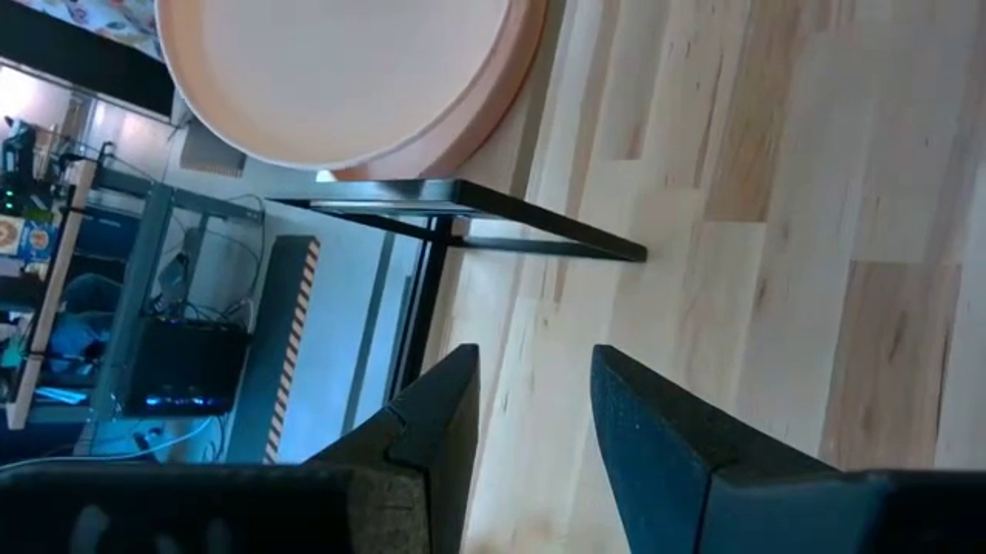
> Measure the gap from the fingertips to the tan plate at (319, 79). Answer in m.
0.221 m
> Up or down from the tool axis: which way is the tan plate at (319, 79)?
up
